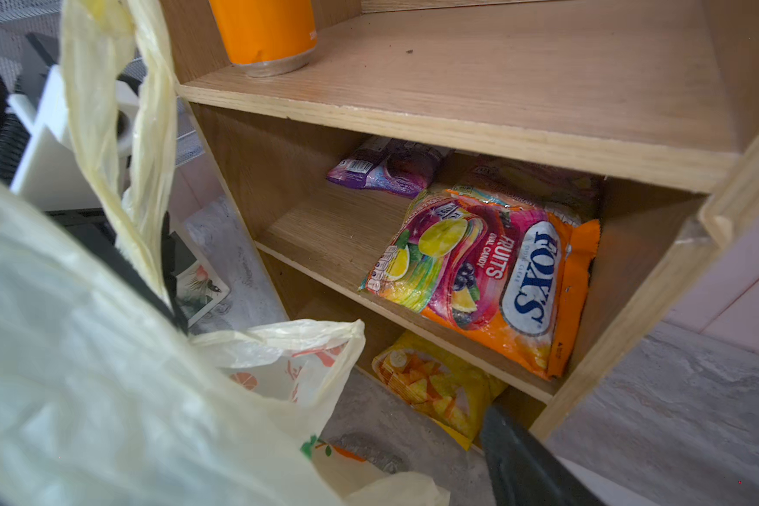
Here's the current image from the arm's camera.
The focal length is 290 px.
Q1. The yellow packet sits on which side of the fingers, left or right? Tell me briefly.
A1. Right, judging by the image.

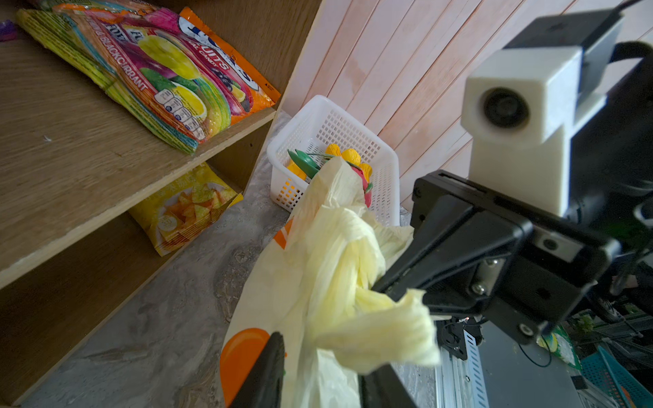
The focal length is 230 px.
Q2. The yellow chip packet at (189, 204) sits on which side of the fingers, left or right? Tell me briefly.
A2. Left, judging by the image.

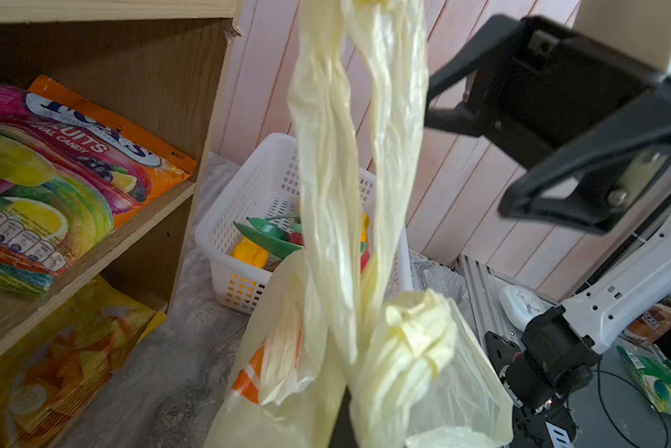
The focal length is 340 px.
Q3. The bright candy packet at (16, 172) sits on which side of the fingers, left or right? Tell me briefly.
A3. Left, judging by the image.

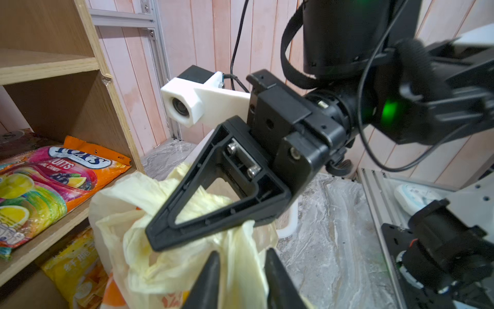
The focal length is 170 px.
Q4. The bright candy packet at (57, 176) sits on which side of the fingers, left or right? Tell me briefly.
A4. Left, judging by the image.

